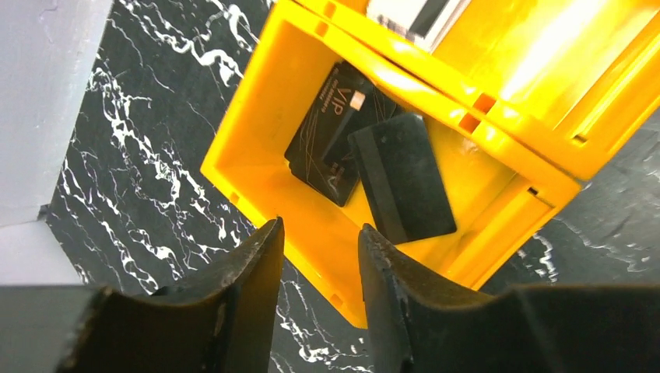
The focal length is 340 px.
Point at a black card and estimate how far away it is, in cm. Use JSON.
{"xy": [391, 145], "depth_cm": 23.1}
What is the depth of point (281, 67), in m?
0.203
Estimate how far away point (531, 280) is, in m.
0.204
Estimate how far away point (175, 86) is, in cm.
34.3
